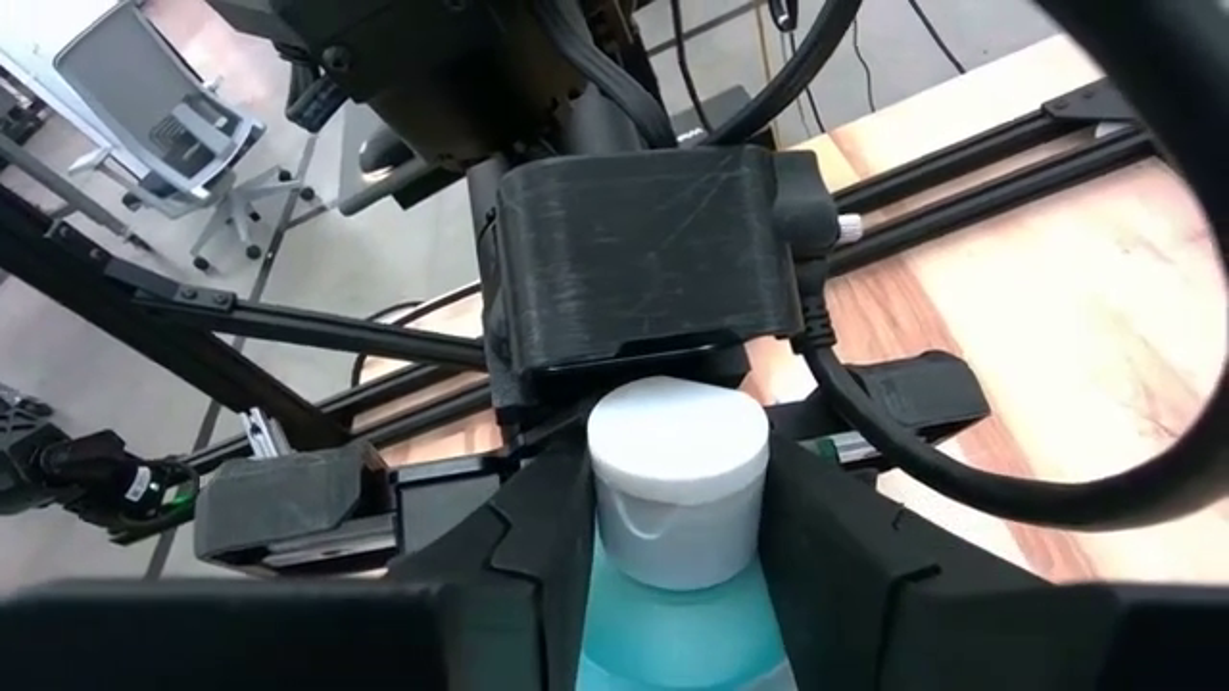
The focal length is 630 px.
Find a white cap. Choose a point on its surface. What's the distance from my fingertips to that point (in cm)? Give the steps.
Where the fingertips would meet: at (674, 455), depth ≈ 10.9 cm
White cap: at (676, 428), depth ≈ 9.3 cm
Ahead = object depth - fingertip depth = 9.3 - 10.9 = -1.6 cm
Right of the fingertips ≈ -0.1 cm
Down from the fingertips ≈ -0.7 cm
Total distance = √(ahead² + right² + down²) = √((-1.6)² + (-0.1)² + (-0.7)²) = 1.7 cm
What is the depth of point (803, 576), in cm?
8.1
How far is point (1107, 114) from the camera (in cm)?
46.7
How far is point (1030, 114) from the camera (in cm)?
49.8
